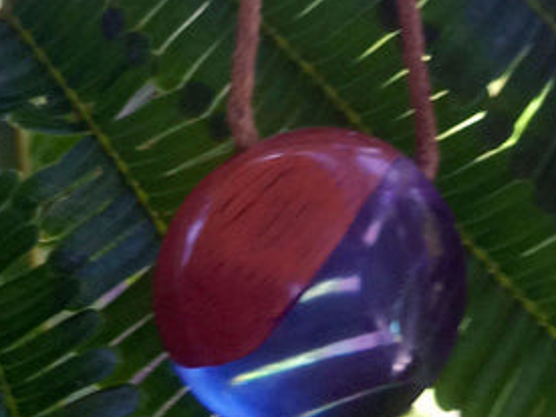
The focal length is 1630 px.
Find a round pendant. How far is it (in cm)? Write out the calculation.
Location: (311, 287)
Edge pixels: (210, 407), (411, 162)
Apparent size = √((411 - 210)² + (407 - 162)²) = 317 px
True size ≈ 3.0 cm
Distance from the camera = focal length · true size / apparent size = 1630 · 3.0 / 317 = 15.4 cm
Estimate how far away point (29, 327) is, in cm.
17.4
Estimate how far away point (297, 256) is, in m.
0.151
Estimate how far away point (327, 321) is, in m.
0.152
